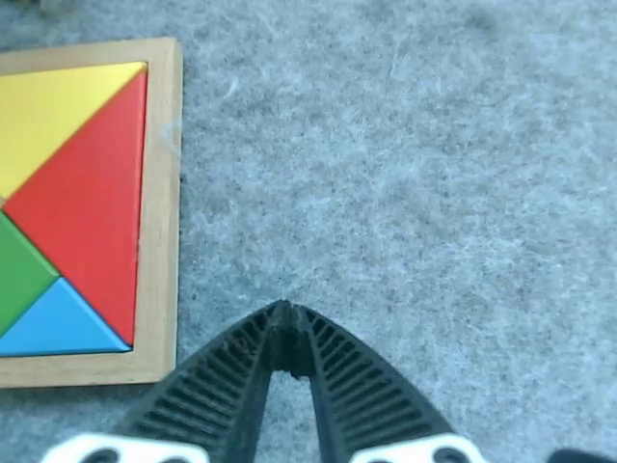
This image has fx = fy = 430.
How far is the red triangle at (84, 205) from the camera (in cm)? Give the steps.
Actual span ~ 4.5 cm
Edge pixels: (7, 202), (139, 208)
Apparent span = sqrt((139 - 7)**2 + (208 - 202)**2) = 132 px
Depth = focal length * actual span / apparent span = 430 * 4.5 / 132 = 14.7 cm
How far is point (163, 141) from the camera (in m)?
0.145
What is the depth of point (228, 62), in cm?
16.0
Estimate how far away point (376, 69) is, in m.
0.155
